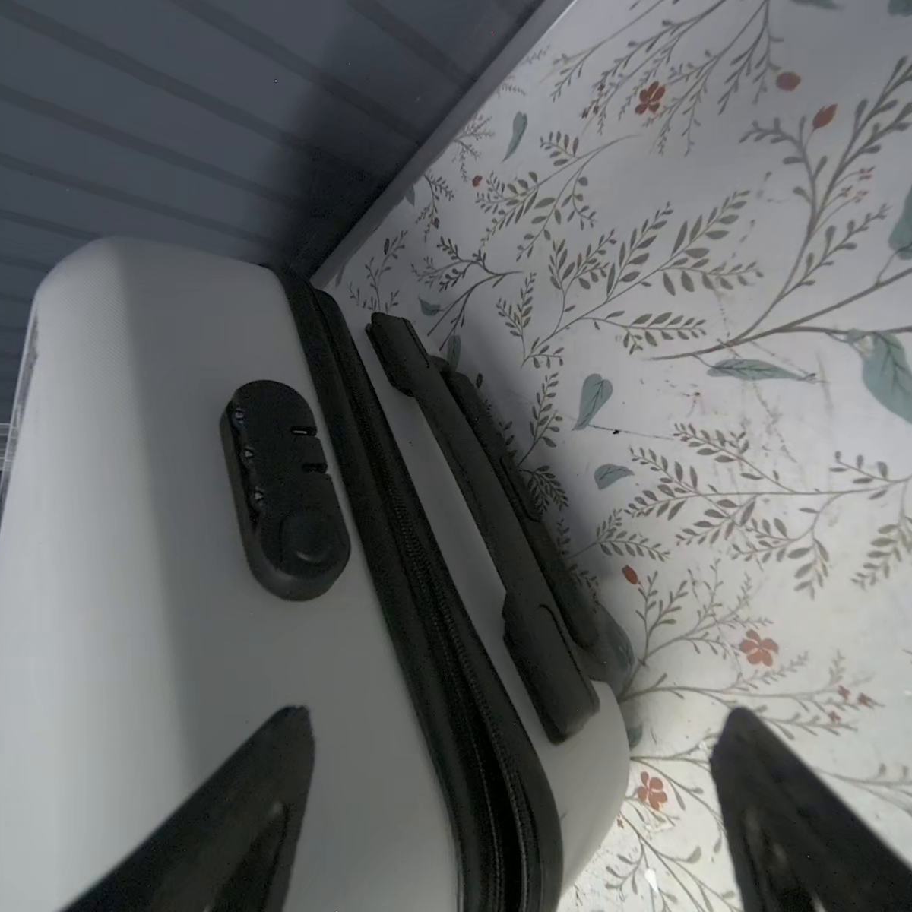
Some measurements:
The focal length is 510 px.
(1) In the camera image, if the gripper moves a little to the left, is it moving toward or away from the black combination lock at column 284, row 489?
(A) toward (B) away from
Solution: A
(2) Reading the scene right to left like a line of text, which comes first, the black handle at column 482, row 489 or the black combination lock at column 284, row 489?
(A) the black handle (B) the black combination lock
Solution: A
